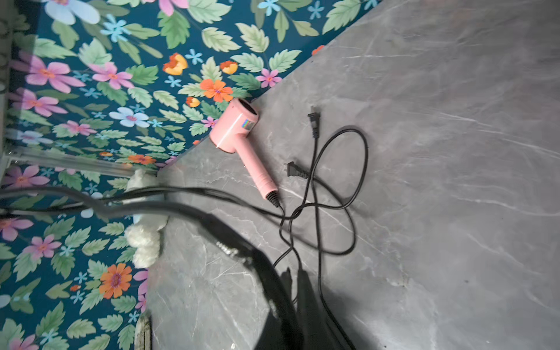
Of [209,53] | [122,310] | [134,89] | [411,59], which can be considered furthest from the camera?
[122,310]

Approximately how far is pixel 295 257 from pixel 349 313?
0.381 ft

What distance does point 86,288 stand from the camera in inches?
25.59

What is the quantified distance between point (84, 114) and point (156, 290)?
545 mm

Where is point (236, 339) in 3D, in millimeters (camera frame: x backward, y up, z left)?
(-417, -335, 113)

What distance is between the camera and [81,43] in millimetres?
348

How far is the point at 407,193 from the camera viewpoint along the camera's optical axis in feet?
0.903

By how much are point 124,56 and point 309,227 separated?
1.540 feet

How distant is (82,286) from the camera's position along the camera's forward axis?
25.42 inches

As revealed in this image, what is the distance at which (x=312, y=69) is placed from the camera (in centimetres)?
41.7

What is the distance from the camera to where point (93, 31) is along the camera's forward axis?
334mm

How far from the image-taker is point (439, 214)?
0.250 meters

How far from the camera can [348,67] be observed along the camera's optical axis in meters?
0.367

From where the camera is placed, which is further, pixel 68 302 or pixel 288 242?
pixel 68 302

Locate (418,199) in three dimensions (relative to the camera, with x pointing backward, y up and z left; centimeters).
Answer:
(-26.6, -3.8, -17.5)

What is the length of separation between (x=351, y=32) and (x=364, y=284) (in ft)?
1.345

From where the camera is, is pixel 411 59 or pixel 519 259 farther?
pixel 411 59

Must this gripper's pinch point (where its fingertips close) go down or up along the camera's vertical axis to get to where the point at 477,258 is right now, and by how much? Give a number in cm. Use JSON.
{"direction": "down", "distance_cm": 4.4}

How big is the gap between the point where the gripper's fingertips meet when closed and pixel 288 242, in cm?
29.6

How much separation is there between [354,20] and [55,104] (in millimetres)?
688

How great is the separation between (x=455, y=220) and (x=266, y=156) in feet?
1.139

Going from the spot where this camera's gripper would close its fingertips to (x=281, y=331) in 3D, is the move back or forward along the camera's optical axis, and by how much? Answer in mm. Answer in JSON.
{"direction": "back", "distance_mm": 33}

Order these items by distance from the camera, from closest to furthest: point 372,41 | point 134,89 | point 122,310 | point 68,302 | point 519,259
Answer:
point 519,259, point 372,41, point 134,89, point 68,302, point 122,310

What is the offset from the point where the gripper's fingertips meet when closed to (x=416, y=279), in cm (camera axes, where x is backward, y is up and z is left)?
(-15.7, -8.0, -16.4)

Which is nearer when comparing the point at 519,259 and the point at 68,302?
the point at 519,259

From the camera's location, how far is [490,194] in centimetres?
22.6

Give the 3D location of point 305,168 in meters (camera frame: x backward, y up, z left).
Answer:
(-0.387, 0.003, -0.033)
